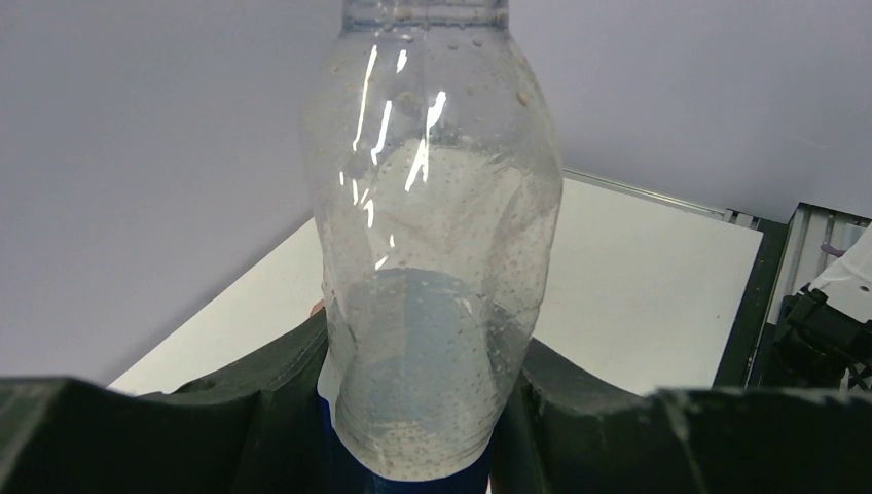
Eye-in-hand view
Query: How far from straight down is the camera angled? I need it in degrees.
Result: 46 degrees
